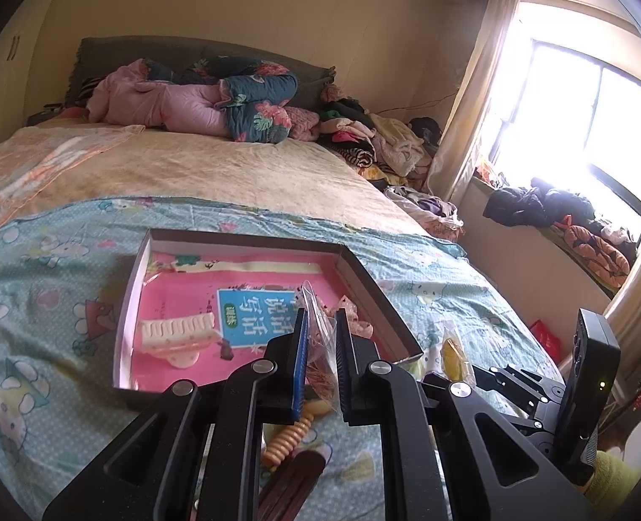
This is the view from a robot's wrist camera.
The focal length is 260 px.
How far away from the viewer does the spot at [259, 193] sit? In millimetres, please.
587 mm

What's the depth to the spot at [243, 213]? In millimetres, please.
473 mm

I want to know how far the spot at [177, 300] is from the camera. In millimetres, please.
257 mm

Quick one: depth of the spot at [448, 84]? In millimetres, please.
1677 mm

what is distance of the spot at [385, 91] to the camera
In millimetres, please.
2106 mm

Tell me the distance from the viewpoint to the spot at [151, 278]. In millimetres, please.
264 mm

